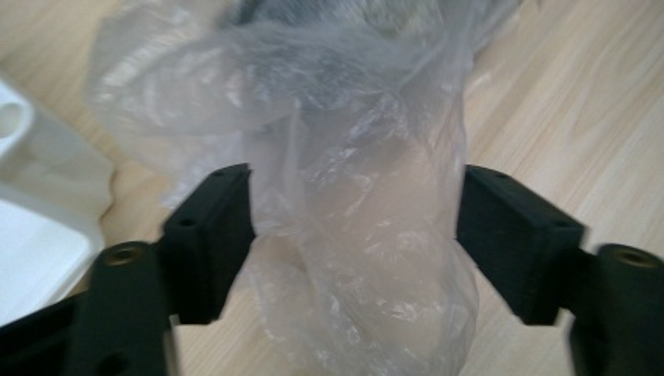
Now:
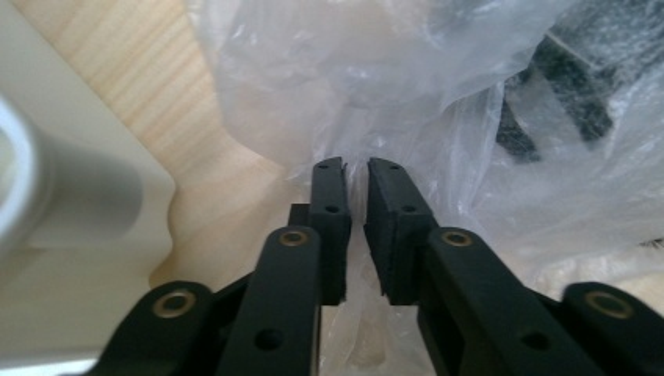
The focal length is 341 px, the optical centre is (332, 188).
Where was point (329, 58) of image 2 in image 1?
[199, 87]
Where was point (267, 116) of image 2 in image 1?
[166, 123]
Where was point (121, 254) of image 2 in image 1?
[75, 187]
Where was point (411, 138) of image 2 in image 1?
[246, 122]
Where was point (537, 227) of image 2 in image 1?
[318, 159]
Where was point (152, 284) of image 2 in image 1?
[102, 225]
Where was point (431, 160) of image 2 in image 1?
[258, 132]
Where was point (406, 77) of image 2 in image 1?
[242, 90]
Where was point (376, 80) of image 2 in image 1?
[225, 94]
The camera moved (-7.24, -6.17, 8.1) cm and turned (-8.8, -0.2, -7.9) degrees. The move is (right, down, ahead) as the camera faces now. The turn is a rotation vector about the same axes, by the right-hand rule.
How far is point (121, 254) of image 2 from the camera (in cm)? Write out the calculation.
Same point in image 1: (75, 187)
Lens distortion: small
With the camera's turn undone = (75, 187) rotated by (8.8, 0.2, 7.9) degrees = (78, 98)
Parallax in y = 98 − 254 = -156 px
Pixels from centre = 98 − 188 = -90 px
Depth = (focal length × move down − pixels from centre × move ahead) / parallax = (341 × (-6.17) − (-90) × 8.1) / (-156) = (-2103.97 − (-729)) / (-156) = -1374.97 / (-156) = 8.8 cm
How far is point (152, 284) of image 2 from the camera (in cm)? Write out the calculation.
Same point in image 1: (102, 225)
Lens distortion: small
With the camera's turn undone = (102, 225) rotated by (8.8, 0.2, 7.9) degrees = (104, 141)
Parallax in y = 141 − 284 = -143 px
Pixels from centre = 141 − 188 = -47 px
Depth = (focal length × move down − pixels from centre × move ahead) / parallax = (341 × (-6.17) − (-47) × 8.1) / (-143) = (-2103.97 − (-380.7)) / (-143) = -1723.27 / (-143) = 12.1 cm
